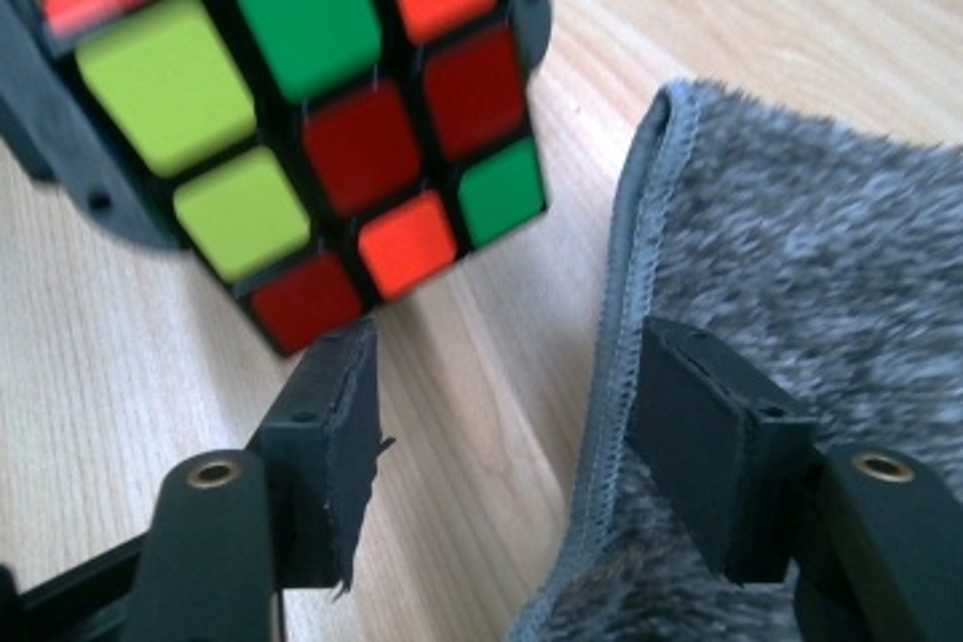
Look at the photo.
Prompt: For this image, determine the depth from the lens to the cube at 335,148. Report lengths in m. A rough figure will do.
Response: 0.09

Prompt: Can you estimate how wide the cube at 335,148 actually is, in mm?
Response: 16

